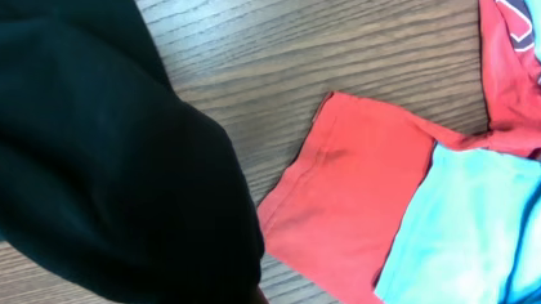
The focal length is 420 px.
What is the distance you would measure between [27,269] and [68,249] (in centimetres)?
4.5

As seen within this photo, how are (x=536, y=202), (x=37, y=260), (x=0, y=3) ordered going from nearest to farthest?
(x=0, y=3) → (x=37, y=260) → (x=536, y=202)

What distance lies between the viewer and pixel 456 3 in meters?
0.318

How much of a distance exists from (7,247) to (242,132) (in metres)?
0.213

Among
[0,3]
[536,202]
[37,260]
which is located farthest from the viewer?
[536,202]

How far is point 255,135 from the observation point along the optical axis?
321 mm

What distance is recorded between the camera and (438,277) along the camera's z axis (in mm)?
354

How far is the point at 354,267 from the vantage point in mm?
350

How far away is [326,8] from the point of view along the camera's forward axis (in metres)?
0.306

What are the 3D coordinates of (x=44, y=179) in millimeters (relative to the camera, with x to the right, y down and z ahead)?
(-173, 22, 300)

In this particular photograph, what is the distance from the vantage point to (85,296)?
1.092 ft

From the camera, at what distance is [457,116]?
0.338m

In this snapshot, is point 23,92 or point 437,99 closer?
point 23,92

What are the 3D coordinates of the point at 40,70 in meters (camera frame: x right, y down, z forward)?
(-0.170, -0.060, 0.286)

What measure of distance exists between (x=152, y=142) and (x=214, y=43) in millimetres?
87

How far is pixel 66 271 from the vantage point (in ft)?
1.047

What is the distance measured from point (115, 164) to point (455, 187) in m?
0.260

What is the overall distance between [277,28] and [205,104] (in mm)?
77

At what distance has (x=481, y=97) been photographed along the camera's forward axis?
13.27 inches

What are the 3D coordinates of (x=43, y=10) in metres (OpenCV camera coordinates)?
(-0.165, -0.102, 0.278)

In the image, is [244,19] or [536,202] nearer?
[244,19]

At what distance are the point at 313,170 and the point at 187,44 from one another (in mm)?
135

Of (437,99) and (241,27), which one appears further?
(437,99)
